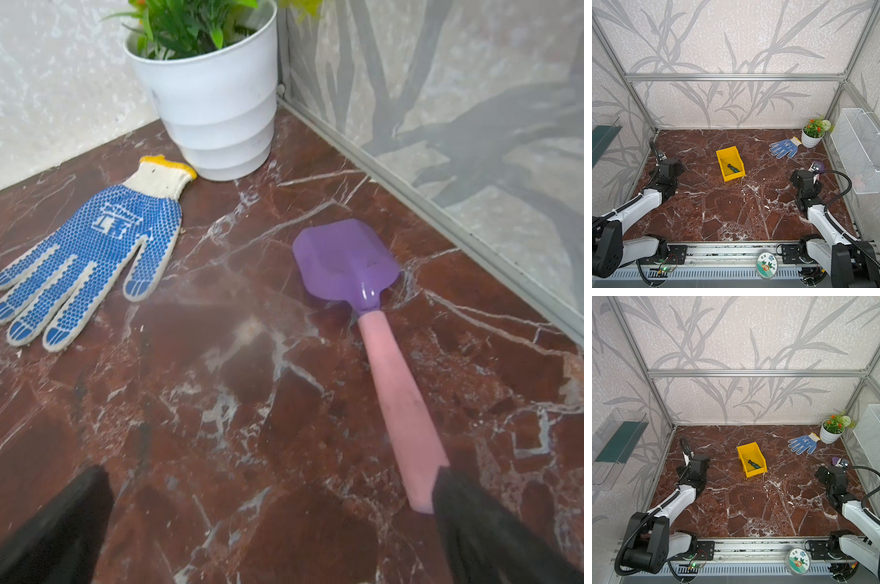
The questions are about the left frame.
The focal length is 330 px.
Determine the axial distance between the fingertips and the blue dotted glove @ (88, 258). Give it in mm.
Still 224 mm.
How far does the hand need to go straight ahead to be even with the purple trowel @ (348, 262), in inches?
Something like 6.4 in.
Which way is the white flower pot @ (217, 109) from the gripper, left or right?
It's left for the white flower pot @ (217, 109).
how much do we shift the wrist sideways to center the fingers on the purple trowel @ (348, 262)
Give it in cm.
About 5.4 cm right.
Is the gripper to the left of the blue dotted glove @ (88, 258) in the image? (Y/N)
N
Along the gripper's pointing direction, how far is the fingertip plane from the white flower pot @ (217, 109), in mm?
246 mm more.
